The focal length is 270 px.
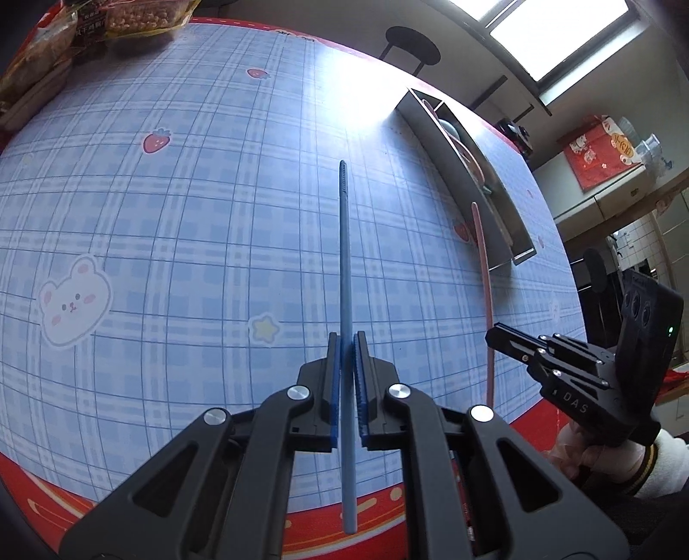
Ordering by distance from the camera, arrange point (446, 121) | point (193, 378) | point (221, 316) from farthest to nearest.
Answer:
point (446, 121)
point (221, 316)
point (193, 378)

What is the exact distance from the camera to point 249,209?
0.589ft

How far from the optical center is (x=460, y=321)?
23.7 centimetres

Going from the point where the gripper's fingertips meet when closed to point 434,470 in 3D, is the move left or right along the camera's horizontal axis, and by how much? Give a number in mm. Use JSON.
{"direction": "right", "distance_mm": 20}

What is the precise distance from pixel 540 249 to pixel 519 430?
1.134ft

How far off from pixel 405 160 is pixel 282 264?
20.6cm

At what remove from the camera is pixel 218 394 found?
5.15 inches

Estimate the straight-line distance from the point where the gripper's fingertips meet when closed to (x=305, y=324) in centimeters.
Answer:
4.7

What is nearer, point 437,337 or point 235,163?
point 235,163

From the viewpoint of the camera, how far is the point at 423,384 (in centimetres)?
19.5

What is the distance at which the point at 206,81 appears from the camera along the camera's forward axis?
20.2cm

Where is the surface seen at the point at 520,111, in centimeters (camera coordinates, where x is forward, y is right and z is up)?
(118.9, 114.2, 107.4)

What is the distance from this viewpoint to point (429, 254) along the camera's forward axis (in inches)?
9.77

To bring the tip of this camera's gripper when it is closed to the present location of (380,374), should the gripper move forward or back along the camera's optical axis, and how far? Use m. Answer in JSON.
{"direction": "back", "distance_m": 0.040}

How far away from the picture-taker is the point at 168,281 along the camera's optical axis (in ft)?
0.45

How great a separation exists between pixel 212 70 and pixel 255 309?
0.930ft

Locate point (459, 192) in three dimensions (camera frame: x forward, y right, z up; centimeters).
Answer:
(29.5, 14.2, 10.4)

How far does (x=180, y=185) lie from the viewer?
0.524 ft

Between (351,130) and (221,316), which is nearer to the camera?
(221,316)

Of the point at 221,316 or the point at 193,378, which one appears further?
the point at 221,316

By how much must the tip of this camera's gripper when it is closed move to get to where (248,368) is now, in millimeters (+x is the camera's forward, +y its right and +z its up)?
(14, -57, -20)

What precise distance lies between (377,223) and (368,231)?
0.01 metres

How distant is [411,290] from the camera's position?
221 mm

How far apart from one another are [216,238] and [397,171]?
0.20 m

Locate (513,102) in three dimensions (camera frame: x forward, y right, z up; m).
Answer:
(1.137, 1.058, 1.086)

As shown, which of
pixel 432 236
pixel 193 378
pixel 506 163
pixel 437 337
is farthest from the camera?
pixel 506 163

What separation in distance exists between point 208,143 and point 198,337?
156mm
